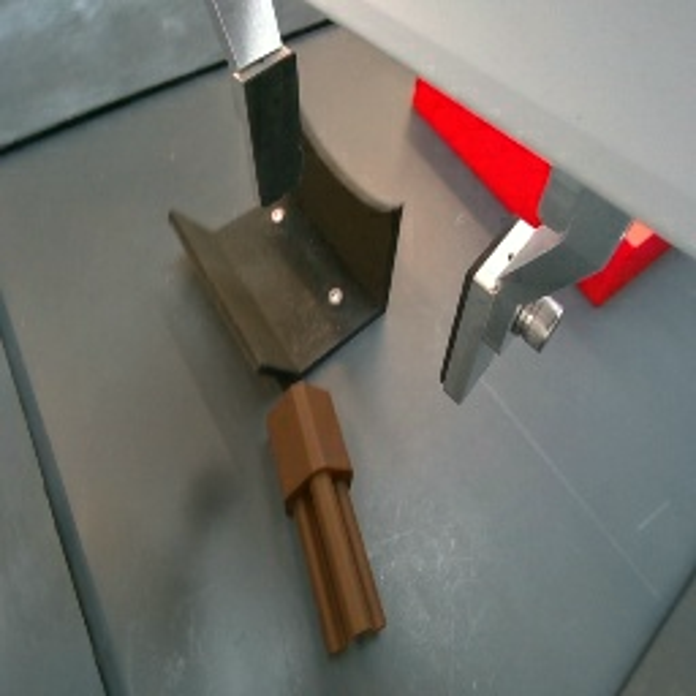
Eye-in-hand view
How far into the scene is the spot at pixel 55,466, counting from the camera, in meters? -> The depth is 0.247 metres.
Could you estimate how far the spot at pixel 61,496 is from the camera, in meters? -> Approximately 0.240 metres.
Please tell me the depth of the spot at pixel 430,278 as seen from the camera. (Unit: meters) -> That's 0.324 metres.
